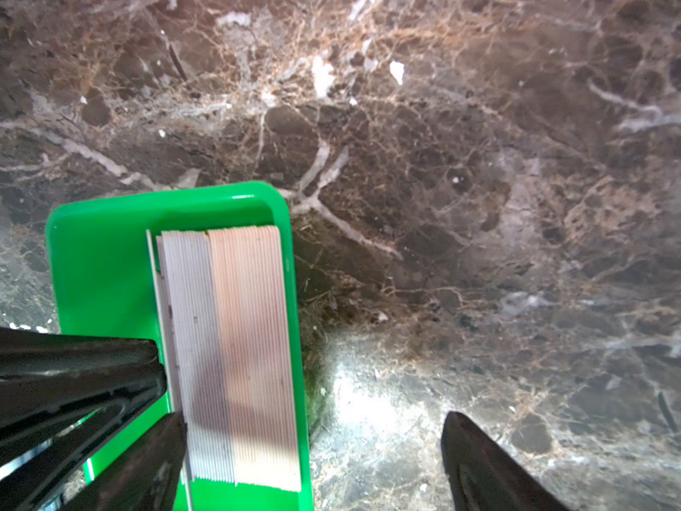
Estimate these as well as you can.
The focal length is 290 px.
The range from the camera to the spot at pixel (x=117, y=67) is 0.131 metres.
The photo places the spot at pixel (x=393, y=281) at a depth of 0.130 metres.
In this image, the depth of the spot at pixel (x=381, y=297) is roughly 0.131 metres.
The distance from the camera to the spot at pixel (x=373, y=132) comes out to 0.125 metres.
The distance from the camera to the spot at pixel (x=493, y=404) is 0.131 metres.
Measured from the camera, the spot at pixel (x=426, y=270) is 0.128 metres away.
